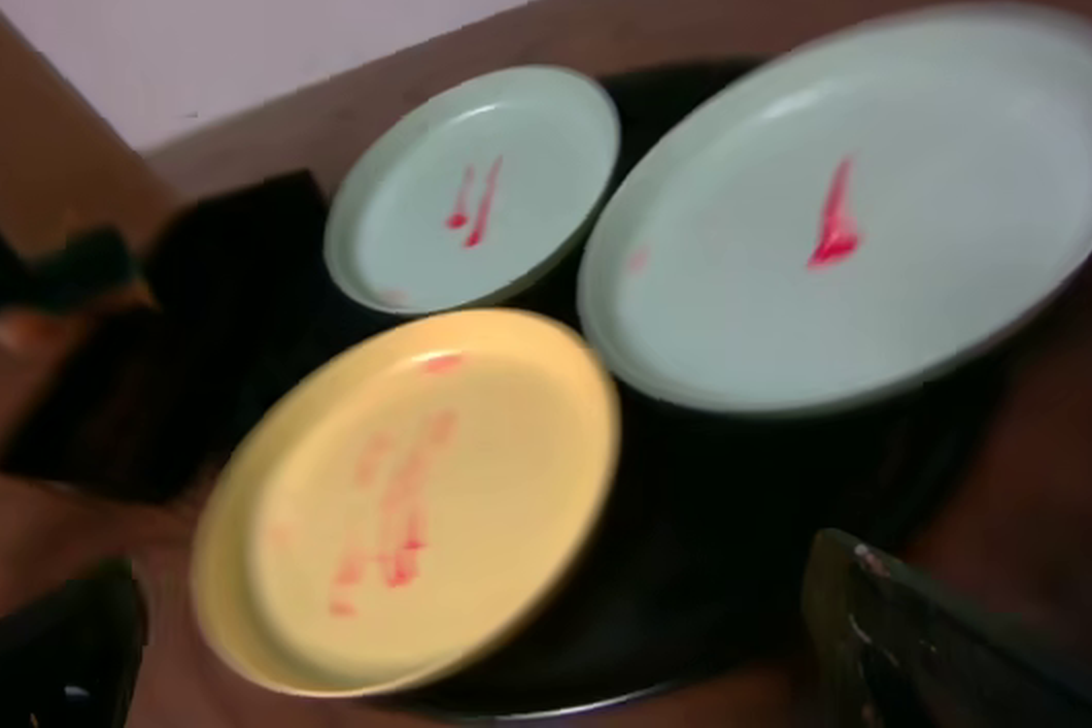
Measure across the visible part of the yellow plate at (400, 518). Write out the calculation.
Physical size ≈ 18.2 cm
Edges: (241, 671), (575, 337)
Size in the image = √((575 − 241)² + (671 − 337)²) = 472 px
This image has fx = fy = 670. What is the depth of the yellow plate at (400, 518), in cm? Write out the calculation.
Distance from the camera = focal length × physical size ÷ size in the image = 670 × 18.2 ÷ 472 = 25.8 cm
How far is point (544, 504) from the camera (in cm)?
25.5
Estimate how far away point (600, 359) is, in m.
0.269
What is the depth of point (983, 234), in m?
0.224
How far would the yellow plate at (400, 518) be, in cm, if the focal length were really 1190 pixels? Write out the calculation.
Distance from the camera = focal length × physical size ÷ size in the image = 1190 × 18.2 ÷ 472 = 45.9 cm
